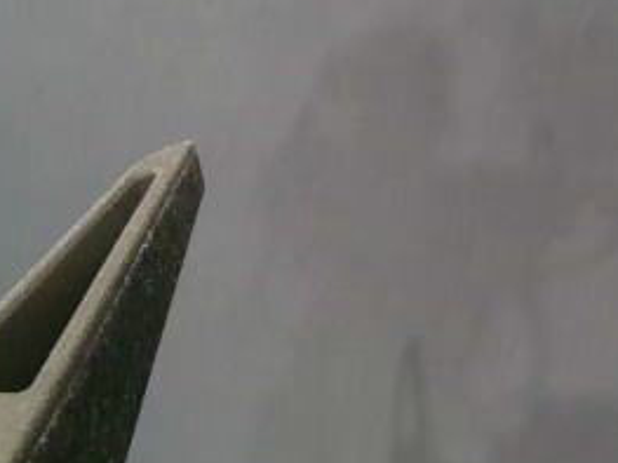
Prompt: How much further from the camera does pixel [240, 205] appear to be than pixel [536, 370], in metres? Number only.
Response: 0.048

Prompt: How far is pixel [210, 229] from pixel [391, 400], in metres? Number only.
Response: 0.114

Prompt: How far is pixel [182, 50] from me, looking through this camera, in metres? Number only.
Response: 0.383

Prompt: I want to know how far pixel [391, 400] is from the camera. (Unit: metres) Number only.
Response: 0.329

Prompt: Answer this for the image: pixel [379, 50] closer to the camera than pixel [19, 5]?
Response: Yes.

